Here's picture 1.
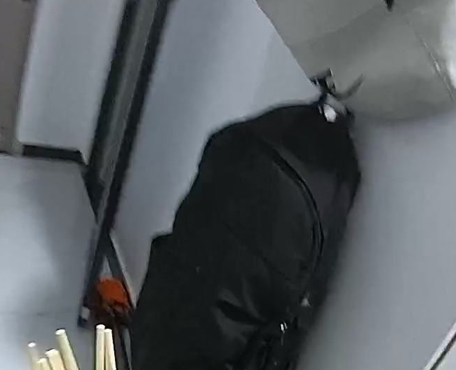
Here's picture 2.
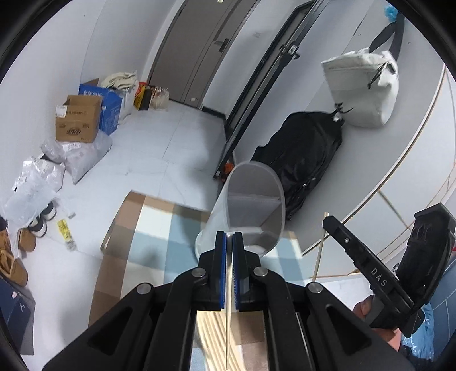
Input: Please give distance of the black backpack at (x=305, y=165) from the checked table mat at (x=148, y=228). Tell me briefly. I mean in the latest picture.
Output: About 42 cm apart.
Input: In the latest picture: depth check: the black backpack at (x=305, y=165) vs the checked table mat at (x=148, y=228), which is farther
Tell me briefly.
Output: I think the black backpack.
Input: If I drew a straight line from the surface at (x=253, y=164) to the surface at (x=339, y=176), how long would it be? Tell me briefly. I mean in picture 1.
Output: approx 10 cm
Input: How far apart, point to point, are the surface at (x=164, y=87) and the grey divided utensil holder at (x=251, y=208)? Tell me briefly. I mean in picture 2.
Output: approx 242 cm
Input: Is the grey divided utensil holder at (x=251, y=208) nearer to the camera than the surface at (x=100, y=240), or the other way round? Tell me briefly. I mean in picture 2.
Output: The grey divided utensil holder at (x=251, y=208) is closer to the camera.
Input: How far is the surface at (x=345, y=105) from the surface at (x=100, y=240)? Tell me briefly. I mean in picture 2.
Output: Somewhere around 97 cm.
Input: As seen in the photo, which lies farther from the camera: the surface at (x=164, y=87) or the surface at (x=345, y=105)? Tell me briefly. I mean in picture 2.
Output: The surface at (x=164, y=87), I'd say.
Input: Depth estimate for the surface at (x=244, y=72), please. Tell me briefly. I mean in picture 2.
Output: Maybe 188 cm.
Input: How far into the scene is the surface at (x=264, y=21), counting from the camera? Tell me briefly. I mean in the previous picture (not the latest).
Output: Close to 78 cm.
